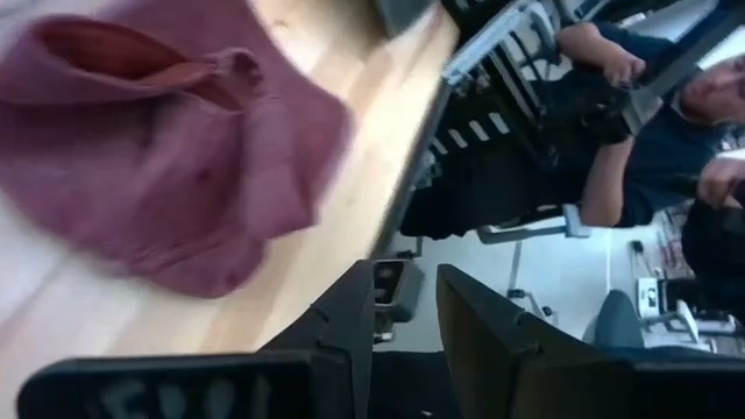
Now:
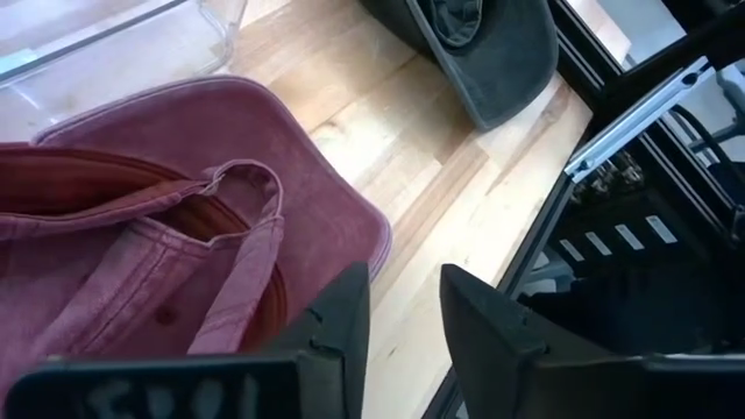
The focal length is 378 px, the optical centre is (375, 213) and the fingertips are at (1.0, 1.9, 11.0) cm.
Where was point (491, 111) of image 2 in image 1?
[397, 20]
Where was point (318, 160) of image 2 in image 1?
[282, 53]
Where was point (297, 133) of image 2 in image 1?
[264, 28]
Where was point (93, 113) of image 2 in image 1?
out of view
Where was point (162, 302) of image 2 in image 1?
[208, 159]
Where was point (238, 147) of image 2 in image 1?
[222, 35]
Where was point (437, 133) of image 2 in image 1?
[358, 37]
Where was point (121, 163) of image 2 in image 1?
[144, 41]
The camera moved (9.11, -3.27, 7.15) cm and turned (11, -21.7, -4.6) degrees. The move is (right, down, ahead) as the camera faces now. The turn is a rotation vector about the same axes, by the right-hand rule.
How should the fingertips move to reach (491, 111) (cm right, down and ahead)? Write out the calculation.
Same point in image 1: (397, 20)
Lens distortion: small
Without the rotation = (397, 20) rotated by (-11, 21.7, 4.6) degrees = (557, 98)
Disparity in x = 557 - 491 = 66 px
Pixels from centre = 557 - 375 = 182 px
Depth = (focal length * move right - pixels from centre * move ahead) / disparity = (378 * 9.11 - 182 * 7.15) / 66 = (3443.58 - 1301.3) / 66 = 2142.28 / 66 = 32.5 cm
Right of the camera = (x - centre x) * depth / focal length = (491 - 375) * 32.5 / 378 = 10.0 cm
Down from the camera = (y - centre y) * depth / focal length = (111 - 213) * 32.5 / 378 = -8.8 cm
From the fingertips = (right, down, depth) - fingertips = (10.0, -8.8, 32.5) - (1.0, 1.9, 11.0) = (9.0, -10.7, 21.5) cm
Between the fingers? no
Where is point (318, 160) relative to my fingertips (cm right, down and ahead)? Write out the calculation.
Same point in image 1: (282, 53)
Lens distortion: small
Without the rotation = (282, 53) rotated by (-11, 21.7, 4.6) degrees = (438, 134)
Disparity in x = 438 - 318 = 120 px
Pixels from centre = 438 - 375 = 63 px
Depth = (focal length * move right - pixels from centre * move ahead) / disparity = (378 * 9.11 - 63 * 7.15) / 120 = (3443.58 - 450.45) / 120 = 2993.13 / 120 = 24.9 cm
Right of the camera = (x - centre x) * depth / focal length = (318 - 375) * 24.9 / 378 = -3.8 cm
Down from the camera = (y - centre y) * depth / focal length = (160 - 213) * 24.9 / 378 = -3.5 cm
From the fingertips = (right, down, depth) - fingertips = (-3.8, -3.5, 24.9) - (1.0, 1.9, 11.0) = (-4.8, -5.4, 13.9) cm
Between the fingers? no
